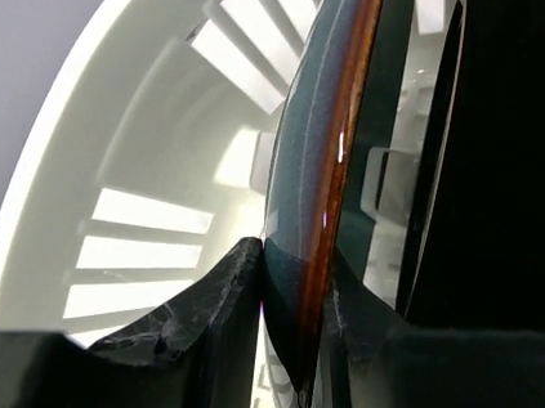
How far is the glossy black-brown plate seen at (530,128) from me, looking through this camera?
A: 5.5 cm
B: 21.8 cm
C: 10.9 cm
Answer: C
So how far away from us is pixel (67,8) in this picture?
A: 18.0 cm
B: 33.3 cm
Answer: B
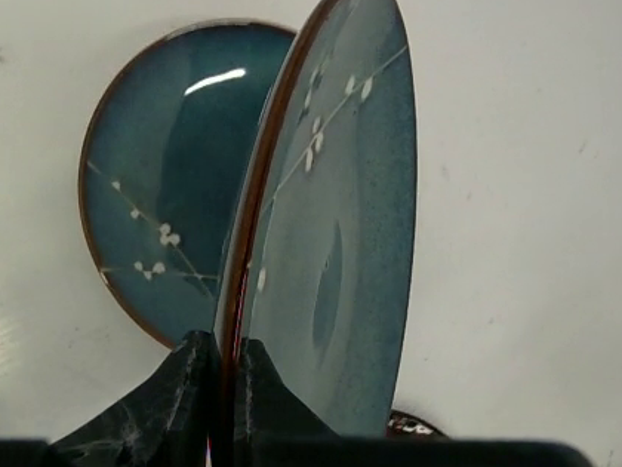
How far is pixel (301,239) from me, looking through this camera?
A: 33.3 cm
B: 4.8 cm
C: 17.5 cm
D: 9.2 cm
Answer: C
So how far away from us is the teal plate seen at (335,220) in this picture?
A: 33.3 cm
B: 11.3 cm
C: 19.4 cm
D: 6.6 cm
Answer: C
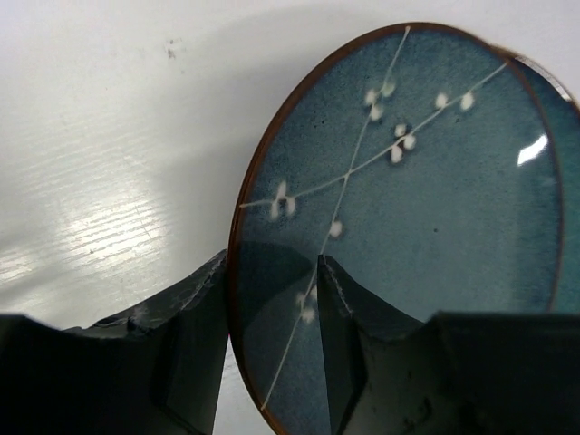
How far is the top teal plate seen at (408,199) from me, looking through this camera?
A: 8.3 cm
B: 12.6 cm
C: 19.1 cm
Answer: C
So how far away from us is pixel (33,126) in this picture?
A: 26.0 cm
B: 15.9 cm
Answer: B
